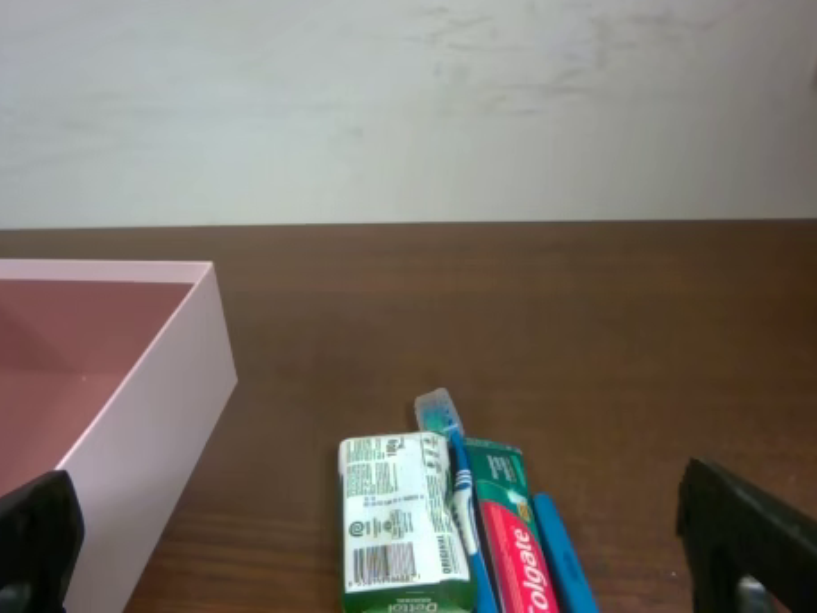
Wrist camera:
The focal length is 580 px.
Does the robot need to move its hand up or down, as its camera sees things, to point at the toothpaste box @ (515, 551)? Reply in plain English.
For pointing at the toothpaste box @ (515, 551), the required shift in the wrist image is down.

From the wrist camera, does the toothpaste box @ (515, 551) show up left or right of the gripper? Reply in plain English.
To bring the tool in line with the toothpaste box @ (515, 551), nudge it right.

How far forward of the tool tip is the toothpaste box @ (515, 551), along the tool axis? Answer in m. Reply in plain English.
Depth-wise, along the approach, the toothpaste box @ (515, 551) lies in front of the fingers by 0.114 m.

